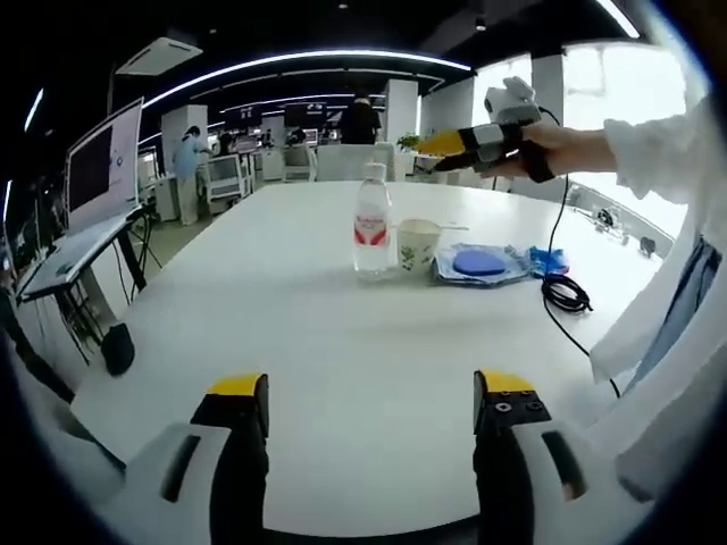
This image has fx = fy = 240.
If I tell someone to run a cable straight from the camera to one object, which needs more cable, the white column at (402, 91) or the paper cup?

The white column

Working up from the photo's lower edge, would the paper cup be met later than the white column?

No

